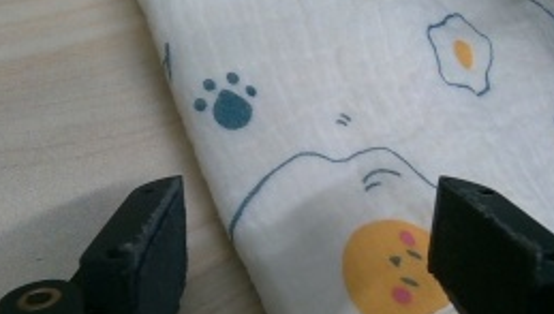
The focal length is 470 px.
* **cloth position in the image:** (373, 127)
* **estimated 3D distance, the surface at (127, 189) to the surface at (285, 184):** 4 cm
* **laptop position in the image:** not in this picture
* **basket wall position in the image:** not in this picture
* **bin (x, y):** not in this picture
